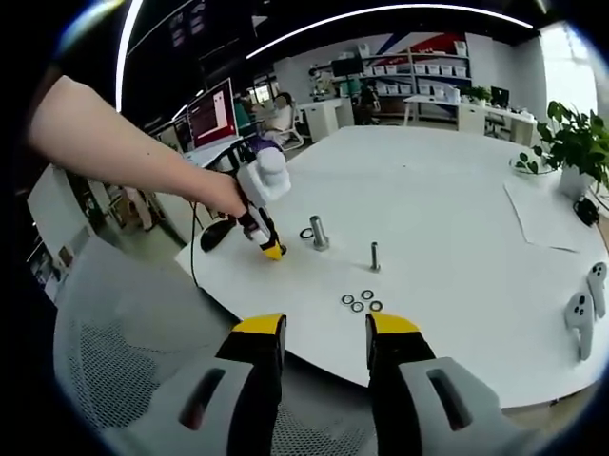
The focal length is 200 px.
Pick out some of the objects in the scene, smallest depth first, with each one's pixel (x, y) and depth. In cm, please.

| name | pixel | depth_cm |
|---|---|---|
| metal bolt | [321, 242] | 37.5 |
| white desk | [423, 219] | 37.9 |
| computer monitor | [211, 116] | 65.3 |
| white desk | [324, 118] | 337.9 |

